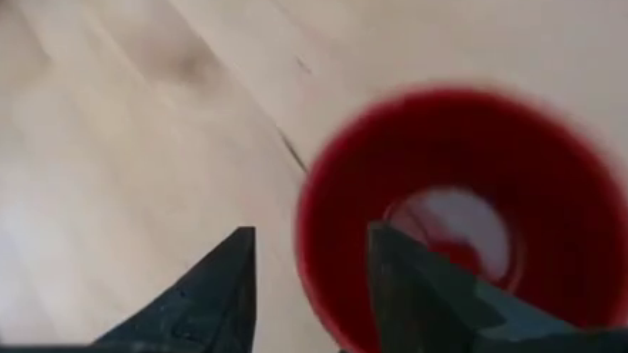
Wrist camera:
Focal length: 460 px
Operator: Please determine how far apart the spot at pixel (262, 157) and the spot at pixel (207, 201) are. [inches] Just the number.
Robot: 1.6
Operator: Distance of the spot at pixel (207, 201) from the lens? [inches] Just the number.
Robot: 10.2
Operator: I'm checking: the spot at pixel (207, 40) further than 20 inches from the camera? Reply YES or NO.
Robot: NO
Operator: Along the viewing direction, how far away is the spot at pixel (73, 218)? [inches] Just the number.
Robot: 11.1
Operator: So how far away from us is the spot at pixel (262, 157) in this picture? [inches] Just the number.
Robot: 10.1
Operator: Checking: how far is the spot at pixel (235, 281) from my camera right now? [inches] Just the number.
Robot: 2.9
